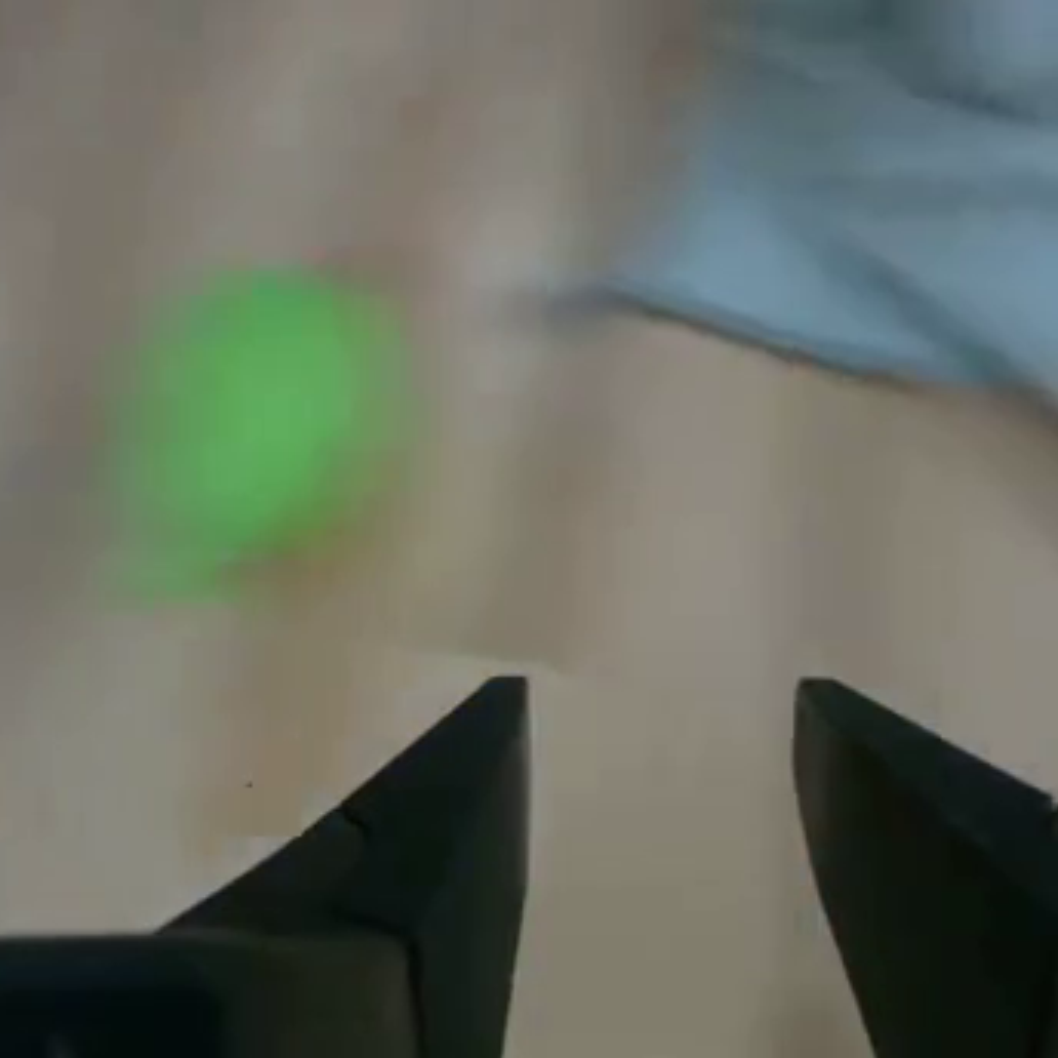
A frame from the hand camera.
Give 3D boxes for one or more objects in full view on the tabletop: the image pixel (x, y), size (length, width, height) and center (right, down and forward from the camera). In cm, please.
green ball: [259, 416], [8.4, 4.7, 3.9], [-6.1, -2.6, 23.0] cm

